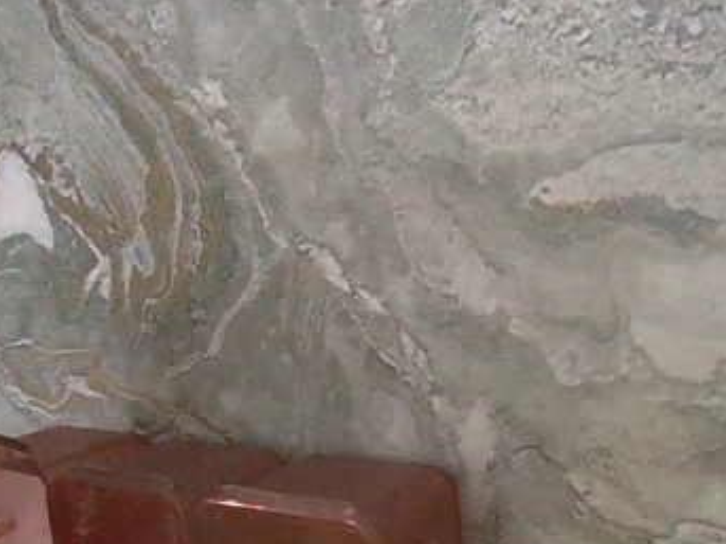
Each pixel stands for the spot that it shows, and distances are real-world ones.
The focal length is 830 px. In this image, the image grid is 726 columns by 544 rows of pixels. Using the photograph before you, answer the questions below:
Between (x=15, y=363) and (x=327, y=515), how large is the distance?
0.100m

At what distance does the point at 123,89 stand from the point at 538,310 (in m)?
0.082

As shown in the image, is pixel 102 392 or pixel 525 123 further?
pixel 102 392

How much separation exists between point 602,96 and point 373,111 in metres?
0.032

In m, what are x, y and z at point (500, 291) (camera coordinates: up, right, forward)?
(-0.002, 0.017, 0.103)

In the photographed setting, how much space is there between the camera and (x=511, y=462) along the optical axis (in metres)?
0.105

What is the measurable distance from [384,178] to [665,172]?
3.8 centimetres

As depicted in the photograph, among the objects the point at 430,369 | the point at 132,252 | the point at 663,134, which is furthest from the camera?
the point at 132,252

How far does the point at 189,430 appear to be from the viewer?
143 mm

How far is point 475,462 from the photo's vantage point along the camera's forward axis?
0.108 metres

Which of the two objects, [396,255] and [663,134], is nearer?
[663,134]

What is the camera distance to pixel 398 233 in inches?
4.39

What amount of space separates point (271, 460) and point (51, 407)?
0.210 feet

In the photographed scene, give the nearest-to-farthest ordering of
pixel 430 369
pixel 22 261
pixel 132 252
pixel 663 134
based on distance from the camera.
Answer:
pixel 663 134 < pixel 430 369 < pixel 132 252 < pixel 22 261

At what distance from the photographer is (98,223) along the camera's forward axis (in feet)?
0.495

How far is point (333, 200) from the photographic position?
118mm

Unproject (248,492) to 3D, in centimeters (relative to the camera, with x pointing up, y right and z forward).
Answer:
(-2.8, -1.4, 10.7)

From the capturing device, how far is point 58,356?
164 mm

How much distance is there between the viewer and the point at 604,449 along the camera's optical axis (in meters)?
0.097

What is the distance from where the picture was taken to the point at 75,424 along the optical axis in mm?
163

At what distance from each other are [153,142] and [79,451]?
0.050m

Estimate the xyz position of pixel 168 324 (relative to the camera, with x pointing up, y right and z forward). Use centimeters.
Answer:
(-0.9, -3.2, 14.3)
